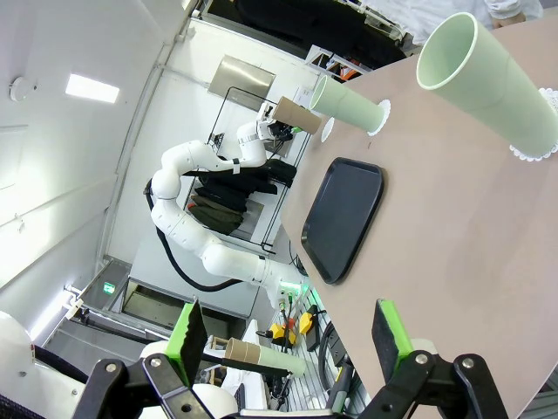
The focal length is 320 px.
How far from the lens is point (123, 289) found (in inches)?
171.06

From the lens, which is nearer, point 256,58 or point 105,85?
point 105,85

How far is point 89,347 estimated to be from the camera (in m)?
2.965

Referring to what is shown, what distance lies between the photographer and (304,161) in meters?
1.212

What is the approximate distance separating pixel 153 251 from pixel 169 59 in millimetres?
2835

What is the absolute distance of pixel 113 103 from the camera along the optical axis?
3.054 meters

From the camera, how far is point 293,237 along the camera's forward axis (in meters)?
1.020

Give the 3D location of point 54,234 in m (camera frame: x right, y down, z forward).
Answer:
(-2.252, 0.167, 2.562)

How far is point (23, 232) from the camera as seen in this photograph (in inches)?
76.84

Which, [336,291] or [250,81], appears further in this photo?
[250,81]

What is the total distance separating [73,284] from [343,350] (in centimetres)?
404.4

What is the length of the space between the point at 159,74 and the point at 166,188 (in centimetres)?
376.6

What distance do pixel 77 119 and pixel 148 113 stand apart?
1.892 meters

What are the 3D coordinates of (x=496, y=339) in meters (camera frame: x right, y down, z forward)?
(0.214, 0.121, 0.247)

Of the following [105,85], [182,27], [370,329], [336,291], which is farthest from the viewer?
[182,27]

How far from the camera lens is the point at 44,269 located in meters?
2.594

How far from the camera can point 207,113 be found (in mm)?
4258

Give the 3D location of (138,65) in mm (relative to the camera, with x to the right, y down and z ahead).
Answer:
(-1736, -1830, 3246)

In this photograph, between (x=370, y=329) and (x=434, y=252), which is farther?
(x=370, y=329)

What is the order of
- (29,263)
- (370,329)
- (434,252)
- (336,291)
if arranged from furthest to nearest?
1. (29,263)
2. (336,291)
3. (370,329)
4. (434,252)

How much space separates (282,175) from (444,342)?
3.827 metres

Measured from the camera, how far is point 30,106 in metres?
1.627

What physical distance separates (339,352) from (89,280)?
4557 millimetres
